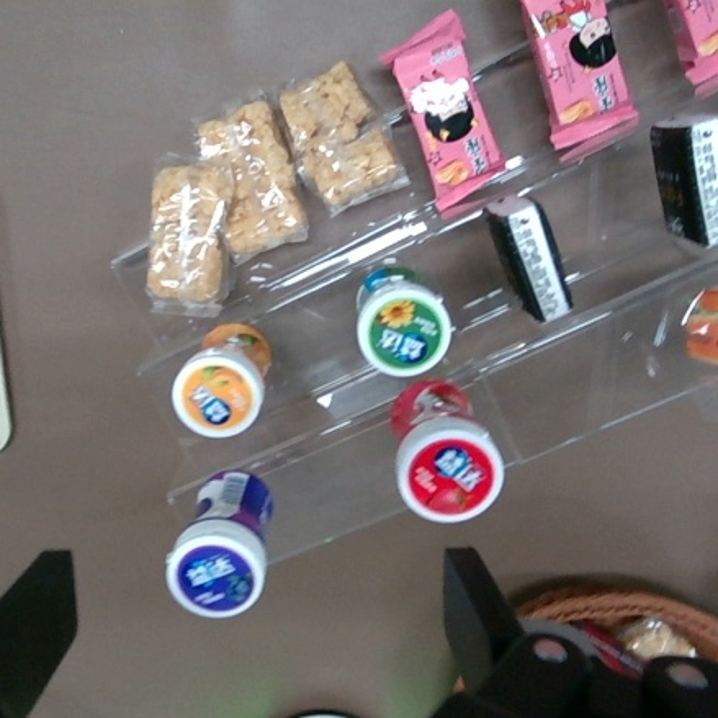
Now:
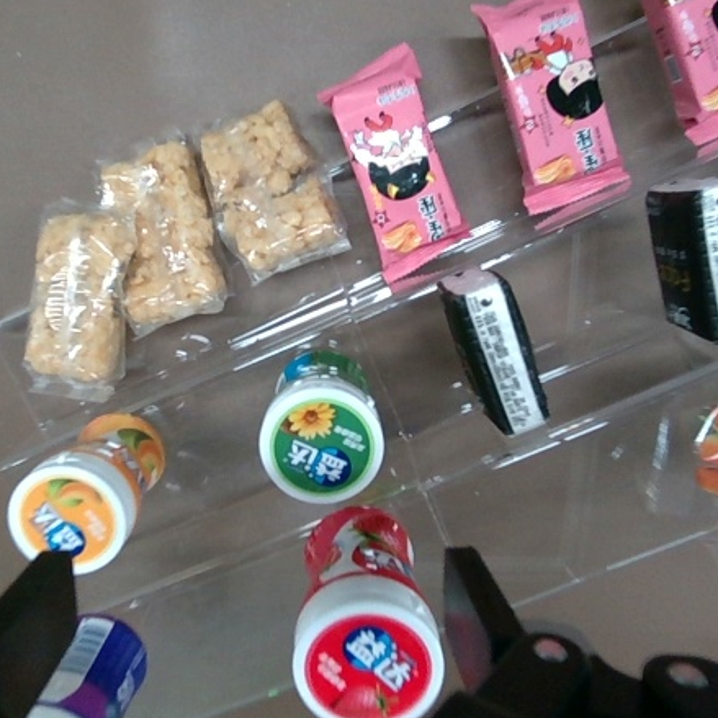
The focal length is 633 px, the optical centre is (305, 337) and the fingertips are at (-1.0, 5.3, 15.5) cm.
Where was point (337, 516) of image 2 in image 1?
[414, 387]
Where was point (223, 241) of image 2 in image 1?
[303, 182]
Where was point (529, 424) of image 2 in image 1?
[557, 313]
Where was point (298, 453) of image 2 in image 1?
[387, 339]
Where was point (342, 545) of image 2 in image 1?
[423, 403]
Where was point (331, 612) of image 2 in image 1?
[423, 439]
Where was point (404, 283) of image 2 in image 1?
[454, 210]
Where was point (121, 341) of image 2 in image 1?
[225, 267]
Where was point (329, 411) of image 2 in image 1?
[410, 306]
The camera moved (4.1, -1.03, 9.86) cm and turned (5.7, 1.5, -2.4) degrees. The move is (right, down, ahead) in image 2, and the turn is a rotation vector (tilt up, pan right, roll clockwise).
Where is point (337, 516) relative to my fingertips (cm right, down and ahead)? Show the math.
In image 1: (414, 387)
Lens distortion: small
Corrected for the turn = (414, 387) rotated by (-5.7, -1.5, 2.4) degrees = (395, 455)
Disparity in y = 455 - 516 = -61 px
Pixels from centre = 455 - 337 = 118 px
Depth = (focal length · move down - pixels from centre · move ahead) / disparity = (633 · (-1.03) - 118 · 9.86) / (-61) = (-651.99 - 1163.48) / (-61) = -1815.47 / (-61) = 29.8 cm
Right of the camera = (x - centre x) · depth / focal length = (337 - 305) · 29.8 / 633 = 1.5 cm
Down from the camera = (y - centre y) · depth / focal length = (516 - 337) · 29.8 / 633 = 8.4 cm
From the fingertips = (right, down, depth) - fingertips = (1.5, 8.4, 29.8) - (-1.0, 5.3, 15.5) = (2.5, 3.1, 14.3) cm
Is that point where the fingertips would close? no
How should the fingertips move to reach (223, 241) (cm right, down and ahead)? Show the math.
In image 1: (303, 182)
Lens distortion: small
Corrected for the turn = (303, 182) rotated by (-5.7, -1.5, 2.4) degrees = (292, 247)
Disparity in x = 292 - 223 = 69 px
Pixels from centre = 292 - 305 = -13 px
Depth = (focal length · move right - pixels from centre · move ahead) / disparity = (633 · 4.1 - (-13) · 9.86) / 69 = (2595.3 - (-128.18)) / 69 = 2723.48 / 69 = 39.5 cm
Right of the camera = (x - centre x) · depth / focal length = (223 - 305) · 39.5 / 633 = -5.1 cm
Down from the camera = (y - centre y) · depth / focal length = (241 - 337) · 39.5 / 633 = -6.0 cm
From the fingertips = (right, down, depth) - fingertips = (-5.1, -6.0, 39.5) - (-1.0, 5.3, 15.5) = (-4.1, -11.3, 24.0) cm
Is that point where the fingertips would close? no
